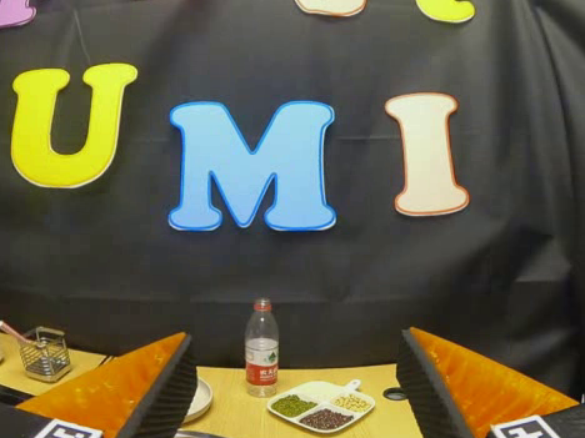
* **real distance the surface at (328, 391) to the surface at (196, 40) (cm):** 86.4
* **real distance the surface at (513, 136) to the surface at (124, 181) (cm):** 85.4
* **real distance the surface at (101, 87) to the surface at (316, 363) (cm):** 82.5
* **less depth (the surface at (124, 181) vs the surface at (328, 391)):** surface at (328, 391)
* **the surface at (101, 87) z distance from camera (cm):** 76.7
* **the surface at (316, 363) distance from viewpoint (cm):** 80.4
